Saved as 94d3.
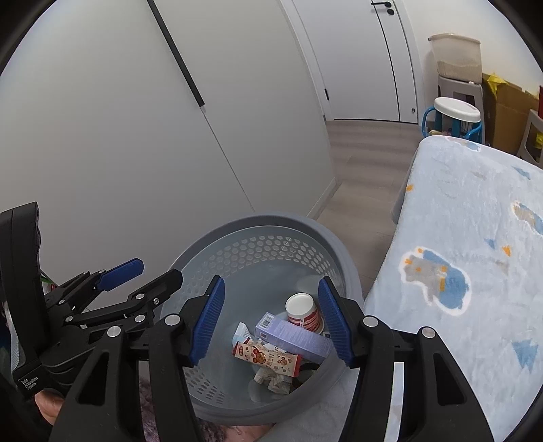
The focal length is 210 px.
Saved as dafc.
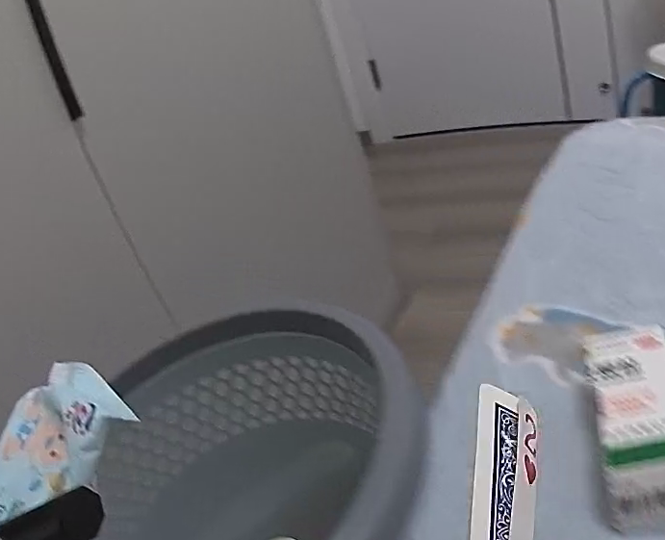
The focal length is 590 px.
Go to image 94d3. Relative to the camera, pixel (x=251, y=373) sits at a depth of 13.8 inches.
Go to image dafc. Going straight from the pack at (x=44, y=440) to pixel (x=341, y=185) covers 33.7 inches.
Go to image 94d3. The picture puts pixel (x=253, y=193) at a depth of 24.3 inches.
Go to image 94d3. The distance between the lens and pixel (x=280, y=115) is 24.2 inches.
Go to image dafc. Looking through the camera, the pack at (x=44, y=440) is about 7.9 inches away.
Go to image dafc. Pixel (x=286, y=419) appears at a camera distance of 16.7 inches.
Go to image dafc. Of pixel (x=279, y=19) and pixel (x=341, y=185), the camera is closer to pixel (x=279, y=19).
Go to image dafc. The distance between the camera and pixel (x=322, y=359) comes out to 14.7 inches.
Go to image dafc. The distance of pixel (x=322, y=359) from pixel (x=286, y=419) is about 3.1 inches.
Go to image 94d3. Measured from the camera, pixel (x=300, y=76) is 24.8 inches away.
